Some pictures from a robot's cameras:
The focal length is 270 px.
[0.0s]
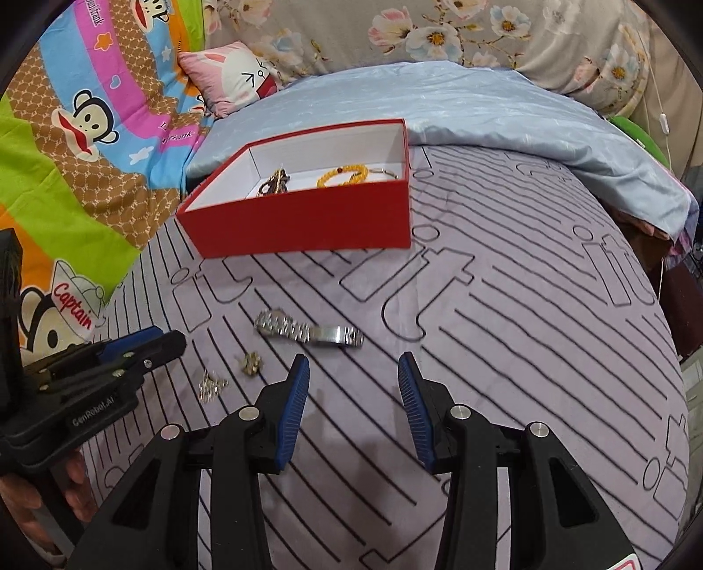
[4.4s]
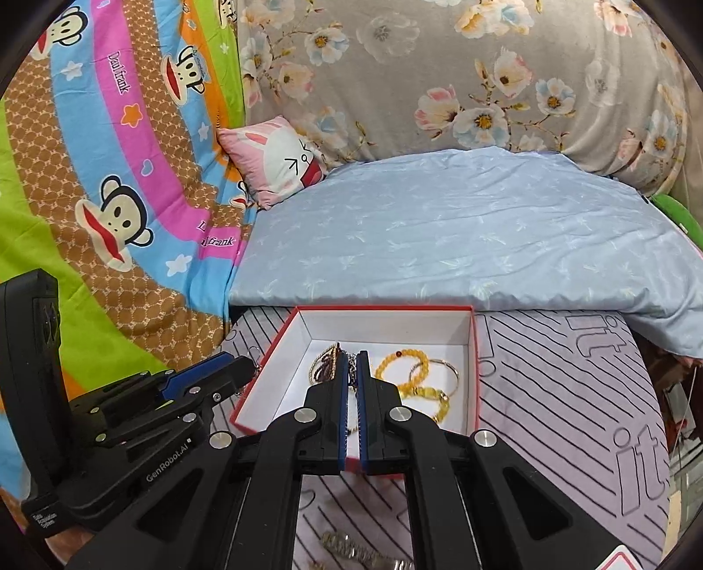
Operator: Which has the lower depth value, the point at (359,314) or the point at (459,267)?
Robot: The point at (359,314)
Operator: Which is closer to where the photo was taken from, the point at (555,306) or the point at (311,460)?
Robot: The point at (311,460)
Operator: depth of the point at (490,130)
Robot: ~79.9 centimetres
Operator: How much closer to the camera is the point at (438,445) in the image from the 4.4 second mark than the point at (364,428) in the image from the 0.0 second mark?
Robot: 8.4 centimetres
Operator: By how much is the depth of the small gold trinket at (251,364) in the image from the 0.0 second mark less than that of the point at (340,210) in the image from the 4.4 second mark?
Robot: 50.9 centimetres
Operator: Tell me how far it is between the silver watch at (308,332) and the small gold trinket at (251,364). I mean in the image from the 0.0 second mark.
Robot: ~4.8 centimetres
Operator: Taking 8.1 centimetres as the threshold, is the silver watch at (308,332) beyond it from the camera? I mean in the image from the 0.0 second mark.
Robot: Yes
